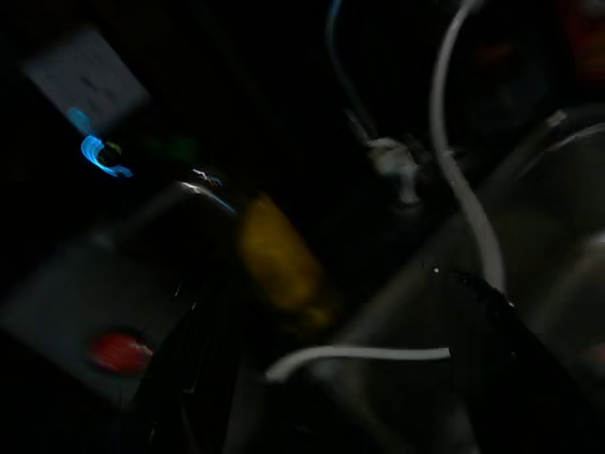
The distance between the lens and pixel (85, 111) is 38.1 centimetres.
Along the camera's viewing axis, pixel (40, 63) is 36.2 centimetres out.
The depth of pixel (293, 288) is 44.5 centimetres.
In this image, the depth of pixel (284, 325) is roughly 45.0 centimetres.
The vector from pixel (502, 208) to pixel (40, 63) has a length of 55.2 centimetres.
Of pixel (182, 406) and pixel (502, 208), the one with the larger depth is pixel (502, 208).
Seen from the camera, pixel (247, 252) lies at a depth of 42.4 centimetres.
